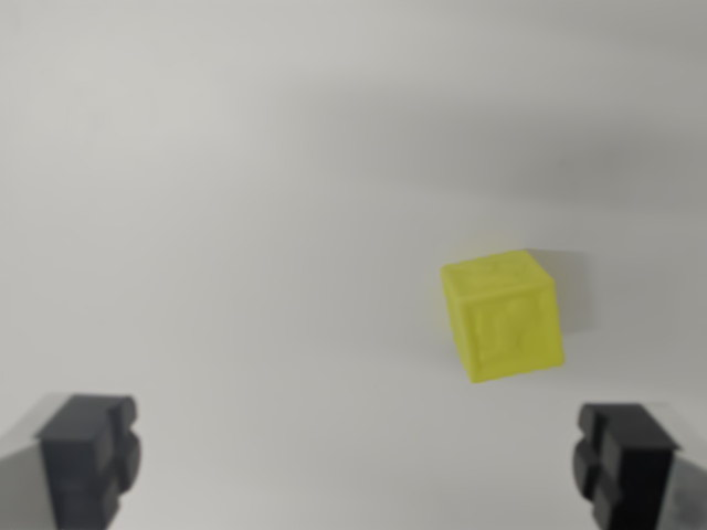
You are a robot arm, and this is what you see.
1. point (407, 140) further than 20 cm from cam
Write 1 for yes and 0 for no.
1
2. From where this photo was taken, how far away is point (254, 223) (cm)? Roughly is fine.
35
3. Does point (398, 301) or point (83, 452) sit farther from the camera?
point (398, 301)
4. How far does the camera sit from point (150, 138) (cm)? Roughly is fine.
33
